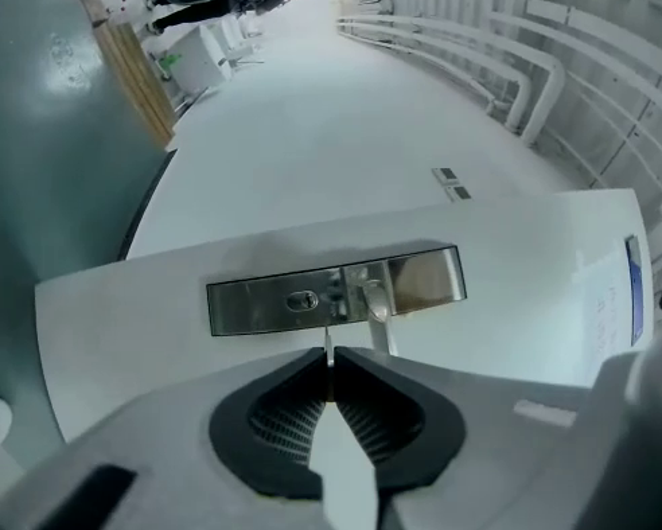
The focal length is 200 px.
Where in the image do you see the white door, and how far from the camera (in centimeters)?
(156, 327), 22.8 centimeters

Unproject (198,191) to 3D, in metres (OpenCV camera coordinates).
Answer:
(-0.636, -0.349, 0.826)

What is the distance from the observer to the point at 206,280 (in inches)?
9.05

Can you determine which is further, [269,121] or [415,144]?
[269,121]

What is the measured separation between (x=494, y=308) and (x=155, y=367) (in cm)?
47.5

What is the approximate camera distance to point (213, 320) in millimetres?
223

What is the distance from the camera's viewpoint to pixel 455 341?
222 mm

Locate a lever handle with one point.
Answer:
[378,308]

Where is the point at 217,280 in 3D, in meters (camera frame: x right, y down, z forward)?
(-0.139, 0.020, 0.229)

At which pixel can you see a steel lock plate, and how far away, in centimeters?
[338, 291], 22.2 centimeters

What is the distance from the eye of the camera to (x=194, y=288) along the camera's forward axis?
0.758 ft

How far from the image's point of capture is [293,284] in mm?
224

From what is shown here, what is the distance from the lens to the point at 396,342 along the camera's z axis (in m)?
0.224

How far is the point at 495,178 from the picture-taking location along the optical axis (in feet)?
2.261

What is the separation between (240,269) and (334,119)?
3.552 feet

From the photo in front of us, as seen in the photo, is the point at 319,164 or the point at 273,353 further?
the point at 319,164

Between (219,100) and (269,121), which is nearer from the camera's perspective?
(269,121)

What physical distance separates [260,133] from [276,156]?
29.9 cm

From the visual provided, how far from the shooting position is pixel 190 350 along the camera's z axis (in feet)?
0.738

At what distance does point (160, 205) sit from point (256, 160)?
0.571m

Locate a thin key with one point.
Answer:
(327, 341)

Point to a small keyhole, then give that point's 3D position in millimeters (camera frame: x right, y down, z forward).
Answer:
[303,300], at (-30, 40, 223)
